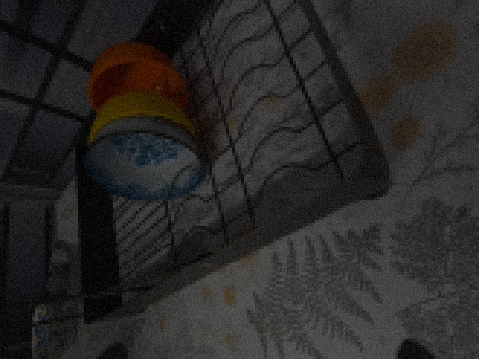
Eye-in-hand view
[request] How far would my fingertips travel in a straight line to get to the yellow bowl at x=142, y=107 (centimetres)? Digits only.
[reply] 24.8
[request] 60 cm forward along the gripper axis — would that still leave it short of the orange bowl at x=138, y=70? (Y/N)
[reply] N
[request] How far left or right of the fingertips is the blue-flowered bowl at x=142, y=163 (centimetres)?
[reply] left by 15.1
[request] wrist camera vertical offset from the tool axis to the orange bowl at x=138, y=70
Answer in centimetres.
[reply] up by 7.5
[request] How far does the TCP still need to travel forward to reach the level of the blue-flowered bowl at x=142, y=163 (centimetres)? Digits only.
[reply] 26.1
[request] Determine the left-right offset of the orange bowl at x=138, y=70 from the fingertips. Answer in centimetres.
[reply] left by 15.6
